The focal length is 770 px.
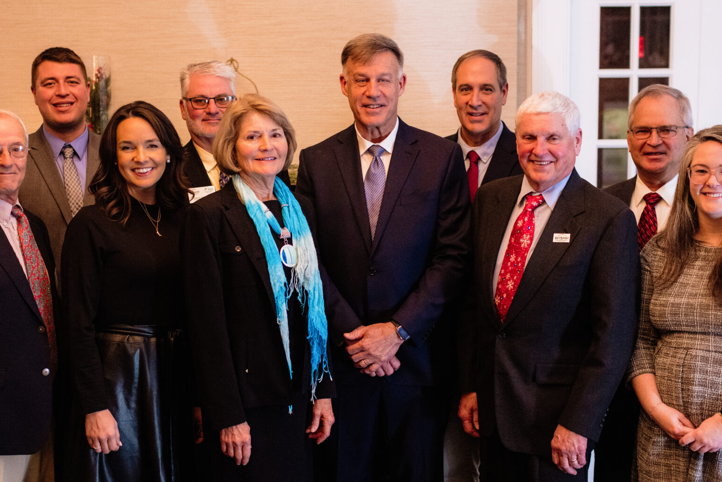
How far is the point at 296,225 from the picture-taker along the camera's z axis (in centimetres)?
243

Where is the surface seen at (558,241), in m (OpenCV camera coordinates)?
(0.60, 0.00, 2.38)

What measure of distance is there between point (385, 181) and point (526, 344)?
0.76m

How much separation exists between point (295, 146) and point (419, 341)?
790 mm

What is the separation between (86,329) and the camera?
2.27 metres

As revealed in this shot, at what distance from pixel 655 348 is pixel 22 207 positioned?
2.11m

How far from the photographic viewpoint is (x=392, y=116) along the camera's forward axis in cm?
278

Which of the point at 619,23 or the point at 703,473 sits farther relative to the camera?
the point at 619,23

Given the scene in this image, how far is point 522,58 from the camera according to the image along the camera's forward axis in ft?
13.5

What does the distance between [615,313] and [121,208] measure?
1529 millimetres

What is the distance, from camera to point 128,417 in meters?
2.33

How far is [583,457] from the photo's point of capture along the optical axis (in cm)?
233

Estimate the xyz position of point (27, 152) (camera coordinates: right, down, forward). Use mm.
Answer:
(-1047, -276, 2399)

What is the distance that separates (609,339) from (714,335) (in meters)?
0.29

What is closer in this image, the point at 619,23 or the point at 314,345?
the point at 314,345

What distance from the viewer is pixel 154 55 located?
4077 millimetres

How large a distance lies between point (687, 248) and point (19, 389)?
2.05 meters

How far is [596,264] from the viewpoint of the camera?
235cm

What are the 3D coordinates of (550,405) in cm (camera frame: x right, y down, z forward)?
(58, 50, 239)

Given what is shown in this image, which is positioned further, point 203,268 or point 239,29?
point 239,29

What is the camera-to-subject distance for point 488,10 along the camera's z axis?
161 inches
